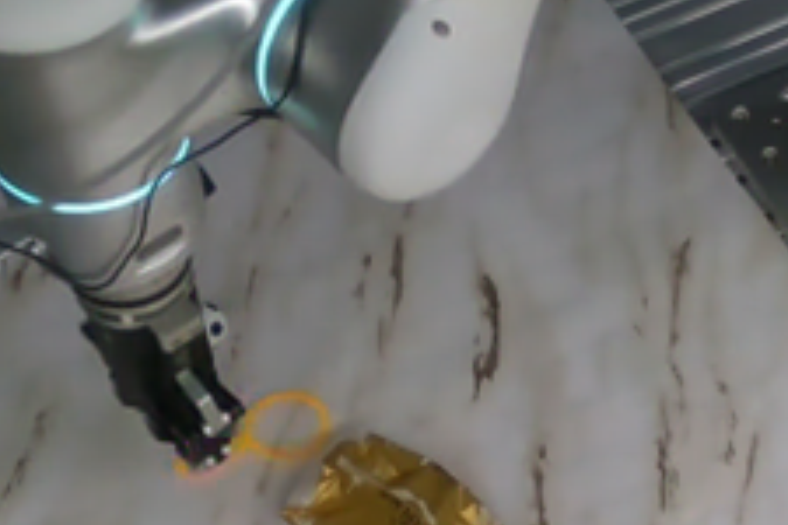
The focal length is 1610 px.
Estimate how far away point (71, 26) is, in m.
0.686
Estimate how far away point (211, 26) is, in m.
0.727
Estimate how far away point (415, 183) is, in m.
0.755
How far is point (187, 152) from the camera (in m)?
0.832
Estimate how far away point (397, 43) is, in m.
0.703
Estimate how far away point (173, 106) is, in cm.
77.9
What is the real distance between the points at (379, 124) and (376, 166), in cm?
2.3
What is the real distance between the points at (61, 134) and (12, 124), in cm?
2.2
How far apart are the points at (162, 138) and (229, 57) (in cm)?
6.2
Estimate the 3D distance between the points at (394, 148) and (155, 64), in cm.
11.5
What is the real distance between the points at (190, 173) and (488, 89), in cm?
18.3
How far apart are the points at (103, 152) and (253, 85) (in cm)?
7.7
